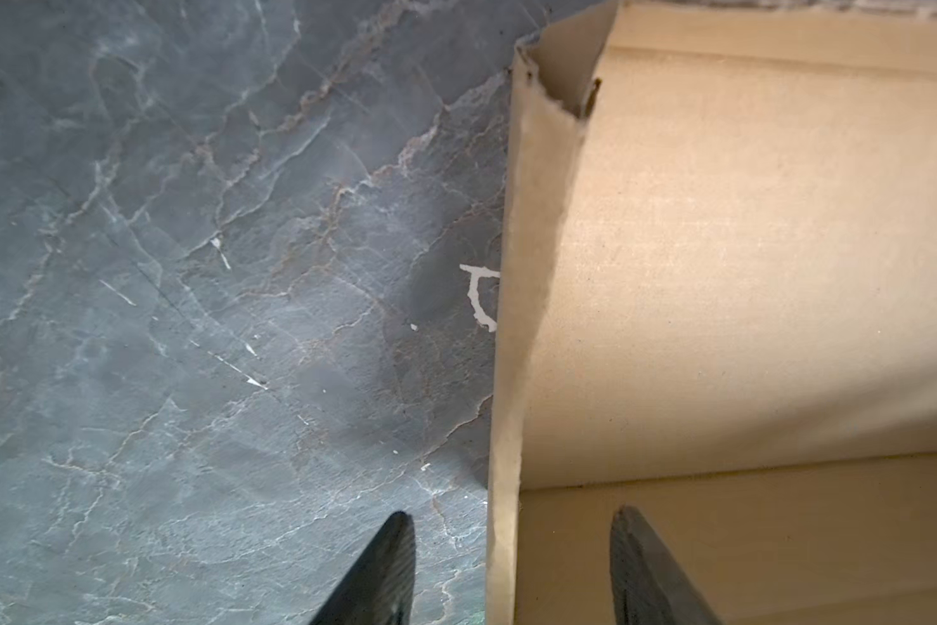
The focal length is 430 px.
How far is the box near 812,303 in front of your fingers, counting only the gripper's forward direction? Around 7.0 centimetres forward.
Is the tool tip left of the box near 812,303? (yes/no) Yes
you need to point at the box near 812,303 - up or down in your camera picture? Move the hand up.
